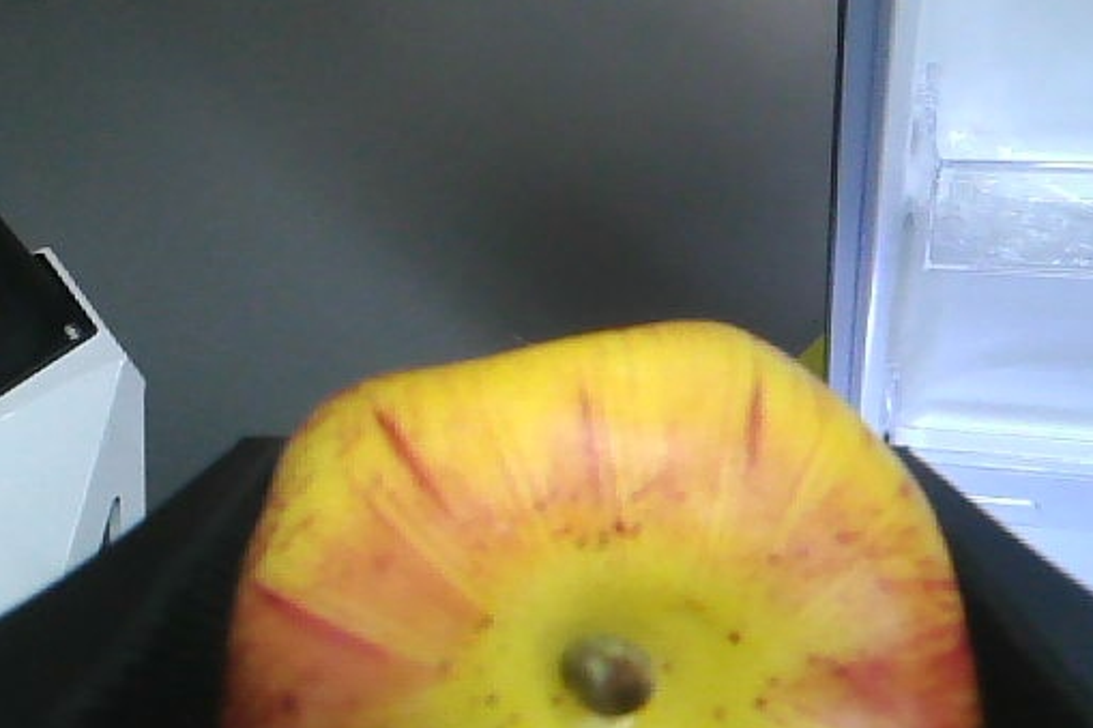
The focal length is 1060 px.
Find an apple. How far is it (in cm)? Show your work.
Location: (604, 565)
Opposite edges: (245, 561), (948, 561)
Apparent span = 948 - 245 = 703 px
Physical span: about 5.8 cm
Depth = focal length * physical span / apparent span = 1060 * 5.8 / 703 = 8.7 cm
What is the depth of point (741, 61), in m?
1.848
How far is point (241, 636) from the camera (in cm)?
8.4
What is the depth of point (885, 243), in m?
0.643
